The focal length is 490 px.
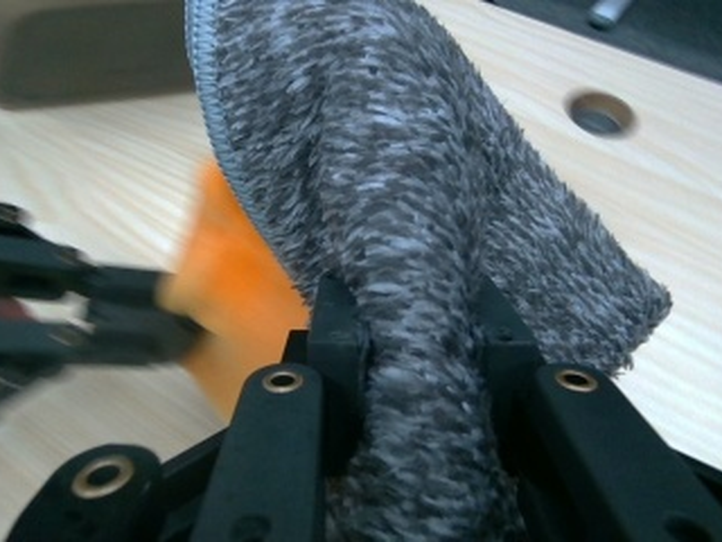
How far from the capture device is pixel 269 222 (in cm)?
10.1

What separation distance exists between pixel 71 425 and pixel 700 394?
1.022 feet

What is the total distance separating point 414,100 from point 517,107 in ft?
0.980

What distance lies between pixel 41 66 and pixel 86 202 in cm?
10.1

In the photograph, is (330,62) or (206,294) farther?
(206,294)

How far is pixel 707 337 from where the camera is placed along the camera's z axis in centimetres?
26.6

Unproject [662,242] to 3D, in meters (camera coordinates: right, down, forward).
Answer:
(0.182, -0.017, 0.296)

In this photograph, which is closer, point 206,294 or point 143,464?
point 143,464

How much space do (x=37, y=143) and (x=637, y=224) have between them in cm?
39.0

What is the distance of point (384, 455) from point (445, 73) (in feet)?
0.226

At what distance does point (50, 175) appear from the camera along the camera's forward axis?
308 millimetres

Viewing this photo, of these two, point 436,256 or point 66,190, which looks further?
point 66,190

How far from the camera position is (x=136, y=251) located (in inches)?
11.06

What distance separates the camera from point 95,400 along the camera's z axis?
0.236 meters

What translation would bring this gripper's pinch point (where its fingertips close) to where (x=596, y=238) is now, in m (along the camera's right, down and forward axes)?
(0.053, -0.017, 0.014)

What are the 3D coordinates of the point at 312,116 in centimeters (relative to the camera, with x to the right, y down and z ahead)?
(-0.9, -3.0, 9.4)

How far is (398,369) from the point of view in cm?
7.8

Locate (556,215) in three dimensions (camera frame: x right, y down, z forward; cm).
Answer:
(5.0, -1.4, 12.5)

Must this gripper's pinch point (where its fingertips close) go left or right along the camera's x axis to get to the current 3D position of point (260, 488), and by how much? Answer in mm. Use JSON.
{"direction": "left", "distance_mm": 19}

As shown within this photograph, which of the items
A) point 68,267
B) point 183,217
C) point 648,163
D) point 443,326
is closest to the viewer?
point 443,326

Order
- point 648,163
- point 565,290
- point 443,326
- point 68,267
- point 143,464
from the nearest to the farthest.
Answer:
point 143,464 → point 443,326 → point 565,290 → point 68,267 → point 648,163

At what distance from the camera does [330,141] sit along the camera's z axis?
90 mm

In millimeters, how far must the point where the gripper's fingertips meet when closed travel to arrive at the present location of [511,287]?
30

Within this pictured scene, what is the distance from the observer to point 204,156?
1.052 feet

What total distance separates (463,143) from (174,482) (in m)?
0.073

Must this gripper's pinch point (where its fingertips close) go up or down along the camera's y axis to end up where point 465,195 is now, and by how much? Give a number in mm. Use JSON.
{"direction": "up", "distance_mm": 22}

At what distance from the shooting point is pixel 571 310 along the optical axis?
0.400ft
